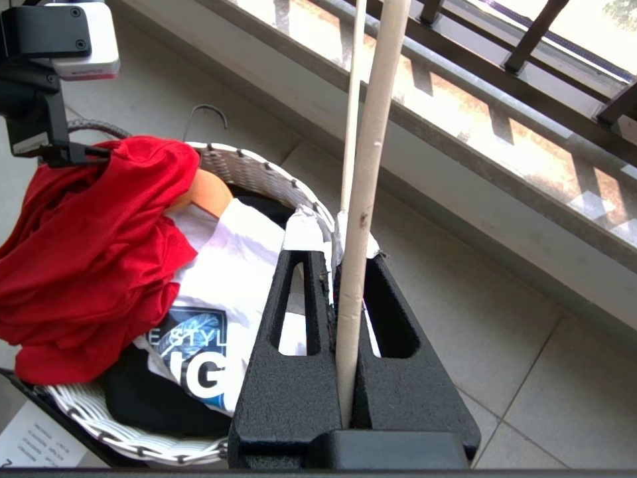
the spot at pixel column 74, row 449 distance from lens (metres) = 0.487
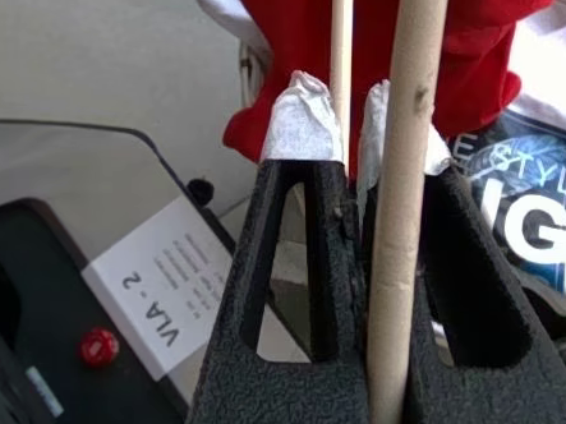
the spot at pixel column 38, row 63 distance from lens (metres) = 0.931
